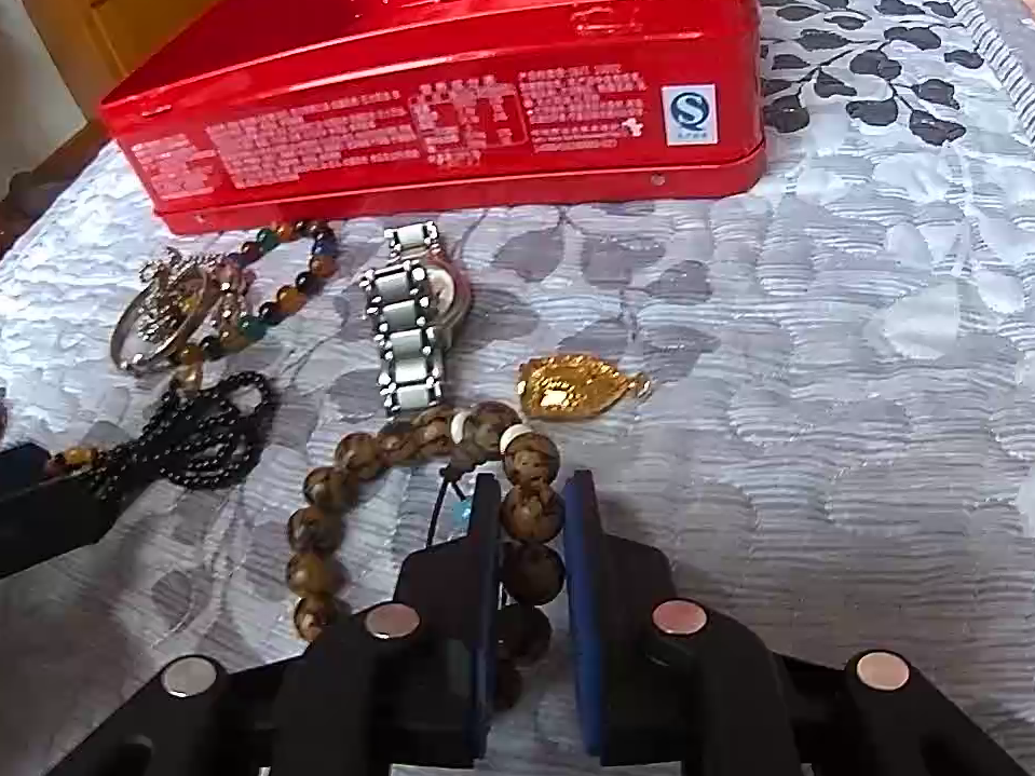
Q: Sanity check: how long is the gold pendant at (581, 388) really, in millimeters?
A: 32 millimeters
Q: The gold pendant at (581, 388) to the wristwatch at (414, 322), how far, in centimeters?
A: 4.5 centimeters
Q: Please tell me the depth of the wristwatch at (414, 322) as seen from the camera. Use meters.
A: 0.166 meters
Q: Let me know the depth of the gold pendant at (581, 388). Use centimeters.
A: 15.7 centimeters
